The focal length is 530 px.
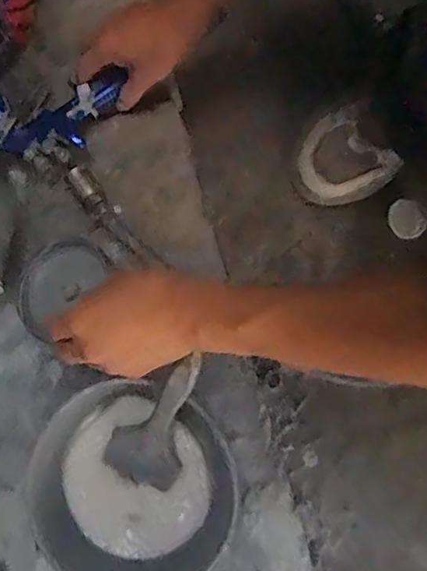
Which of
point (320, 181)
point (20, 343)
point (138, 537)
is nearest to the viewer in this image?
point (138, 537)

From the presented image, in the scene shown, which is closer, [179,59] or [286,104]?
[179,59]

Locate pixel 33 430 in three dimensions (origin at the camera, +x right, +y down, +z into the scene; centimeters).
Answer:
(-17.4, 13.7, 50.7)

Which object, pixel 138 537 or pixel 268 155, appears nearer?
pixel 138 537

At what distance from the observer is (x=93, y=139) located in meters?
0.54

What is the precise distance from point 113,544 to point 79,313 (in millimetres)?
223

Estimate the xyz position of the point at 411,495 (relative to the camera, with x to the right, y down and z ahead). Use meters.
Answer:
(0.205, 0.216, 0.595)

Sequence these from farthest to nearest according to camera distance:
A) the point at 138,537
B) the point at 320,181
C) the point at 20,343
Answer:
the point at 320,181, the point at 20,343, the point at 138,537

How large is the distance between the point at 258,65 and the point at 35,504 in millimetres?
504

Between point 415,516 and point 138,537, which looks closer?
point 138,537

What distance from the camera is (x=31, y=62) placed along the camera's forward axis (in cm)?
56.3

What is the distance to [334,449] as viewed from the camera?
0.59 metres

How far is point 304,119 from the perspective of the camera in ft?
2.00

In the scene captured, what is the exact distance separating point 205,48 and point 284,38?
89mm

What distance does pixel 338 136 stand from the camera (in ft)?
1.89

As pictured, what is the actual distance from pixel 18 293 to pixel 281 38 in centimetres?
40.1

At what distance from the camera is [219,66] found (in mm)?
602

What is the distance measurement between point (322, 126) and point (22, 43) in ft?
1.13

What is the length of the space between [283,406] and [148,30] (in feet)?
1.38

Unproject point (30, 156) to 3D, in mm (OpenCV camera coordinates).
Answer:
(-187, -132, 517)

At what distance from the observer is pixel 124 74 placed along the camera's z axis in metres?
0.51

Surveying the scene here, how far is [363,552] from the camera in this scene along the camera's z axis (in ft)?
1.91

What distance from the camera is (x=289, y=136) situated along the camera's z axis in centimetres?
61.3
